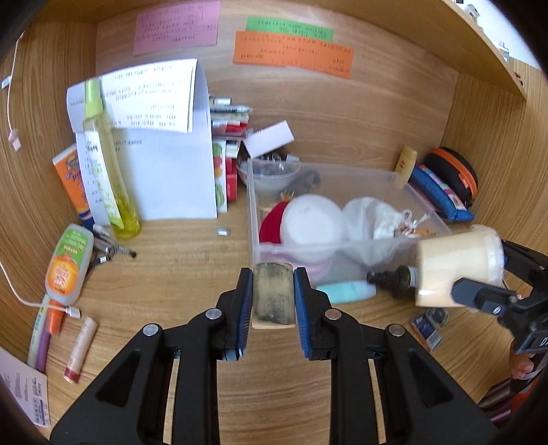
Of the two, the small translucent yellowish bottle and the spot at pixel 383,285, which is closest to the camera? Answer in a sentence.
Checking the small translucent yellowish bottle against the spot at pixel 383,285, the one with less depth is the small translucent yellowish bottle.
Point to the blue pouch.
442,195
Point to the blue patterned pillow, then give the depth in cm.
I don't see any blue patterned pillow in this image.
